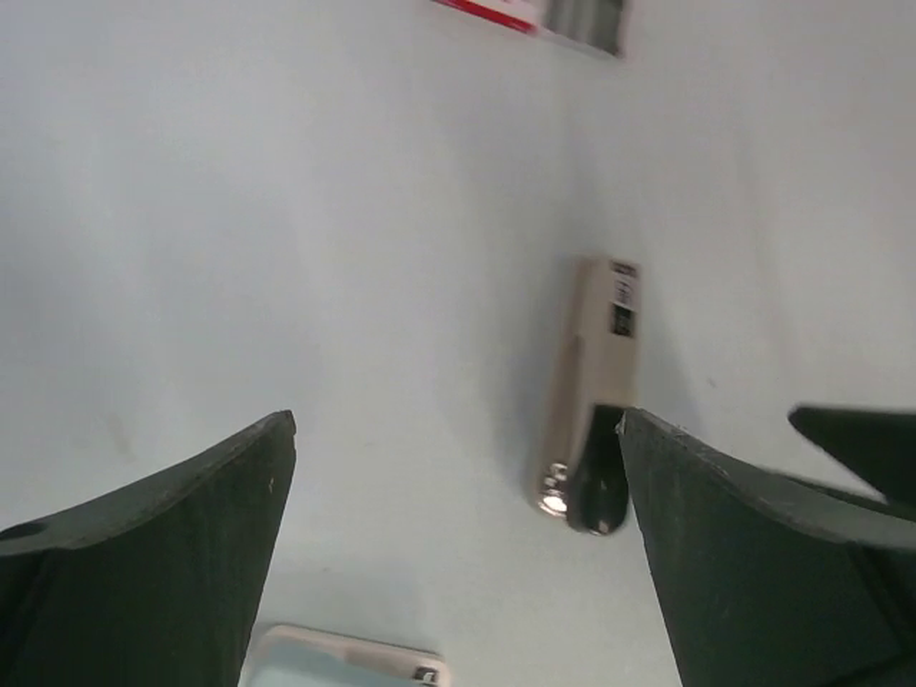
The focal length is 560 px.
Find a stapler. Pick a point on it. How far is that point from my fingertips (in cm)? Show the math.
Where the fingertips would meet: at (455, 414), depth: about 14.9 cm
Stapler: at (580, 480), depth: about 27.5 cm
Ahead = object depth - fingertip depth = 27.5 - 14.9 = 12.6 cm
Right of the fingertips: about 6.0 cm
Down from the fingertips: about 4.7 cm
Total distance = sqrt(ahead^2 + right^2 + down^2) = sqrt(12.6^2 + 6.0^2 + 4.7^2) = 14.7 cm
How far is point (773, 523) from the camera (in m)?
0.075
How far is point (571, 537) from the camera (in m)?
0.336
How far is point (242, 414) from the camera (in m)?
0.286
